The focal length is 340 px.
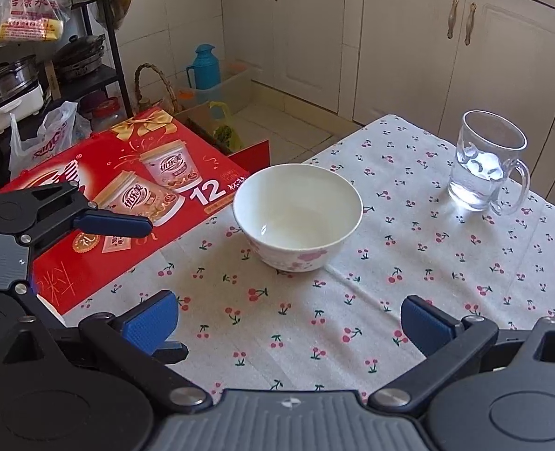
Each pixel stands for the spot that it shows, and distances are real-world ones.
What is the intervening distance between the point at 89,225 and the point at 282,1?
4.705ft

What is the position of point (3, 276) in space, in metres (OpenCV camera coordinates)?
(-0.153, 0.030, 0.148)

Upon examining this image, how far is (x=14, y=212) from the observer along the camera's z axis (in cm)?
18.1

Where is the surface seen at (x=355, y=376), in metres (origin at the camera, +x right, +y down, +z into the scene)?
(0.059, 0.116, 0.245)

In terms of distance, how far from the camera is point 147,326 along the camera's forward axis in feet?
0.340

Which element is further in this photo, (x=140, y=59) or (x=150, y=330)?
(x=140, y=59)

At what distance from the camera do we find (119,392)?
0.056 meters

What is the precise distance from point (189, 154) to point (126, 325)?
43.1cm

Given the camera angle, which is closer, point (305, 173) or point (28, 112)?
point (305, 173)

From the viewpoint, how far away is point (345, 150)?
448 millimetres

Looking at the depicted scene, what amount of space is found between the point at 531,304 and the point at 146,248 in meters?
0.415

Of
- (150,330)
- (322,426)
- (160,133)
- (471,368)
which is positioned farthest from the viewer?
(160,133)

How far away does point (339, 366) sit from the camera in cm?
25.2

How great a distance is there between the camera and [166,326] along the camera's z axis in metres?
0.115

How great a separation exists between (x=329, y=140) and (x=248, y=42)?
669 millimetres

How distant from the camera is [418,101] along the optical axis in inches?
43.75

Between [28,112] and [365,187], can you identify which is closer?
[365,187]

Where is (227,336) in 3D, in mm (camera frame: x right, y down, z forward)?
(-41, 91, 273)

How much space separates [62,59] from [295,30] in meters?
0.973

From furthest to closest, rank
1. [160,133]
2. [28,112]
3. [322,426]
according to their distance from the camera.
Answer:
[28,112] > [160,133] > [322,426]

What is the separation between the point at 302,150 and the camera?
57.05 inches

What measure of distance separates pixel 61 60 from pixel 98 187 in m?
0.985

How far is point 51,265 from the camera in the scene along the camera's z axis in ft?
1.173
